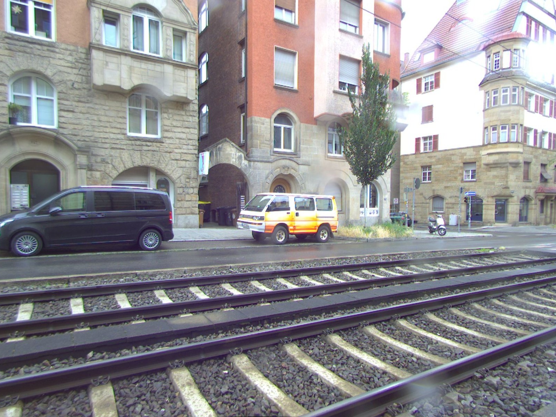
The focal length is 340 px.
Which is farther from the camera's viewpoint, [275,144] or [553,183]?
[553,183]

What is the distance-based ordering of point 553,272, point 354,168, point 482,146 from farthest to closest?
point 482,146, point 354,168, point 553,272

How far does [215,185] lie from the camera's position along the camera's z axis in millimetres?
21572

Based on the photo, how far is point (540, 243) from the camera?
1553cm

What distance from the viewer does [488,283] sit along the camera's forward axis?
760 centimetres

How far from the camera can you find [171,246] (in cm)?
1109

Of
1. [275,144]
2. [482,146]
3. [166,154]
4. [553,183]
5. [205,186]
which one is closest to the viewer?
[166,154]

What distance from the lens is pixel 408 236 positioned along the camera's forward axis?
17.5 m

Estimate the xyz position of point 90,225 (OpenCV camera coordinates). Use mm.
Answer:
(-5365, 471, 9475)

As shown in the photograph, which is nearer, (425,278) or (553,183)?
(425,278)

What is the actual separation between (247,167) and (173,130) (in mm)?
4151

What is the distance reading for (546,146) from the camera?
37534mm

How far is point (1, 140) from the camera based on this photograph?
11950mm

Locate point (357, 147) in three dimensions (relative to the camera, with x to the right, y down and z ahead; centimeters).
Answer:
(378, -279, 1661)

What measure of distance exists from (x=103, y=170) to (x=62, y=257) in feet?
19.2

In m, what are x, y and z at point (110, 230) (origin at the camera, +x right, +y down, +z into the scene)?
(-4.93, 0.63, 9.80)

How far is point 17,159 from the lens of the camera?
1264 cm

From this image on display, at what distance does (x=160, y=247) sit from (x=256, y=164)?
27.7ft

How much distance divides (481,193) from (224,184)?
88.5ft

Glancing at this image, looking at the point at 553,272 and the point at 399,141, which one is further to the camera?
the point at 399,141

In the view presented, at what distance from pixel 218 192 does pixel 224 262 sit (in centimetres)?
1392

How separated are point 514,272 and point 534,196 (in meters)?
34.4

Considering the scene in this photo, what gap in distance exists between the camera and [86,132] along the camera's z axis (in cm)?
1346
